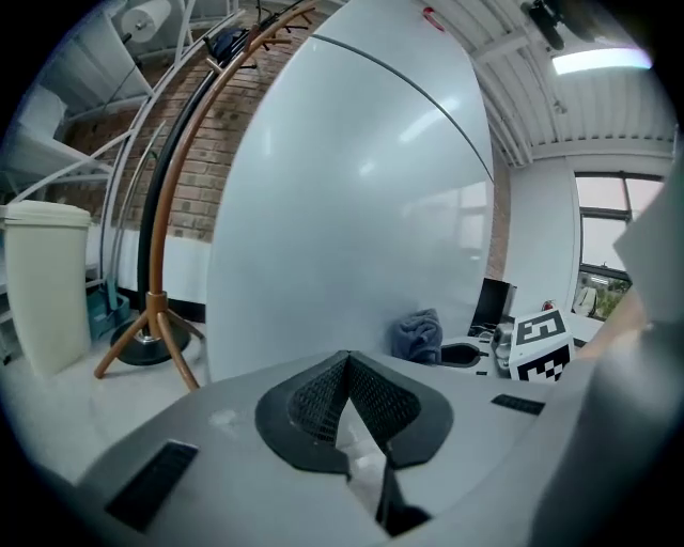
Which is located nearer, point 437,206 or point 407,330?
point 407,330

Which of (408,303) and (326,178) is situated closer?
(326,178)

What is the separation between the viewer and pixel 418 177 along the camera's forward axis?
0.594ft

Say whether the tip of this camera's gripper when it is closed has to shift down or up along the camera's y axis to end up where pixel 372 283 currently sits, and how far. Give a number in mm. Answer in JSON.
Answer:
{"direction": "up", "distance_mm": 42}

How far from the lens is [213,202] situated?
540 millimetres

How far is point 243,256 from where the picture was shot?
0.12 m

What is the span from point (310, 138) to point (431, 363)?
28.0 cm

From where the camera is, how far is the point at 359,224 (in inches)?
6.24

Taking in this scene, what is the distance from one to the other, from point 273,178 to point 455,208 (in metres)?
0.27

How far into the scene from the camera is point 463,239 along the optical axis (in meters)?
0.26

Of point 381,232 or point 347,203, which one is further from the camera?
point 381,232

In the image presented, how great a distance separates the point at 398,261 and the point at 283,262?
0.13m

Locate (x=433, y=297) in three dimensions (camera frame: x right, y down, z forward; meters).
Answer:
(0.140, 0.038, 0.238)

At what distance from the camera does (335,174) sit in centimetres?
13.8

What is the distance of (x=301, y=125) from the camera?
0.12 meters

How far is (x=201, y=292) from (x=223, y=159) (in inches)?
23.23

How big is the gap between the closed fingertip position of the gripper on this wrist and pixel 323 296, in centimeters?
6.2

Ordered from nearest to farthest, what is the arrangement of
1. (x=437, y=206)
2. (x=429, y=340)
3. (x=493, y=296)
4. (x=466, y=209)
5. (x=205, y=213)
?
(x=429, y=340)
(x=437, y=206)
(x=466, y=209)
(x=205, y=213)
(x=493, y=296)

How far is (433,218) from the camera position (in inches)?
8.13

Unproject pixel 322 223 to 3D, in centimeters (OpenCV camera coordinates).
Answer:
(-2.1, -4.5, 14.3)

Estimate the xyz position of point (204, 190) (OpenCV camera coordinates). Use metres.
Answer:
(-0.598, -0.354, 0.514)

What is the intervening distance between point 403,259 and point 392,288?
3.9cm

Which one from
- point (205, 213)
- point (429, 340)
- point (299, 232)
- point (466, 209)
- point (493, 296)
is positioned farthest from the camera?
point (493, 296)

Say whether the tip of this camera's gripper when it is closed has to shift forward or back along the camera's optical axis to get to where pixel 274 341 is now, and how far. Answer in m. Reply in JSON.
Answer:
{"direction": "forward", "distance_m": 0.031}

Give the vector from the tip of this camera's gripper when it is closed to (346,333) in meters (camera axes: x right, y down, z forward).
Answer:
(-0.006, 0.014, 0.065)

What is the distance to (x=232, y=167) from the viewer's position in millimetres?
101

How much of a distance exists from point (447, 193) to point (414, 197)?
0.276 feet
